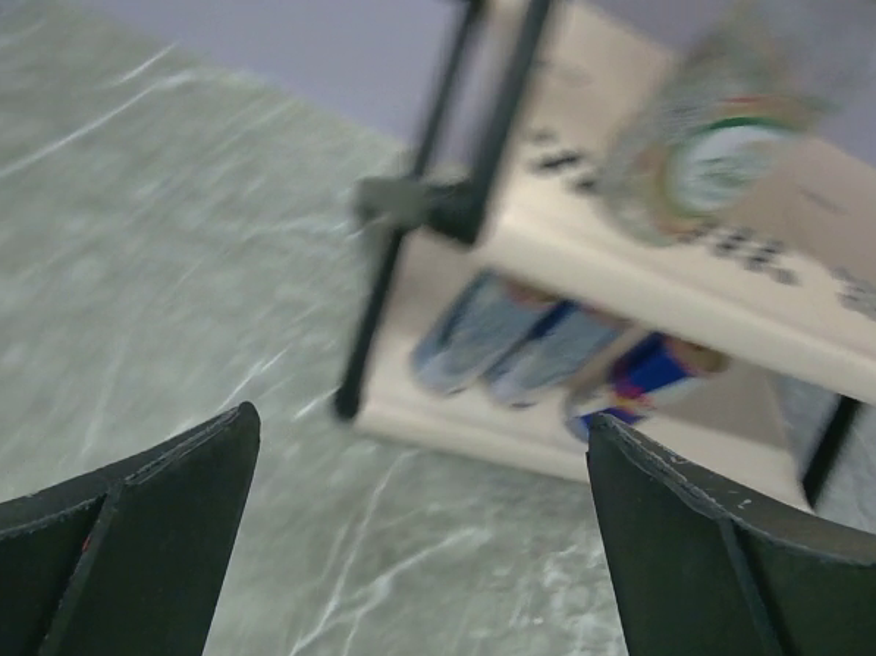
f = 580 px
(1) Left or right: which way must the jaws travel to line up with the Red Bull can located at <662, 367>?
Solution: I'd say right.
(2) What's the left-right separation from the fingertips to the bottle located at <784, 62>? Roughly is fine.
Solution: 13 cm right or so.
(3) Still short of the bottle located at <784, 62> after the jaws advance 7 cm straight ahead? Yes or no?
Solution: yes
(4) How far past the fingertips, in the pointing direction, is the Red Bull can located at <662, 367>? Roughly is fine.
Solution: 16 cm in the pointing direction.
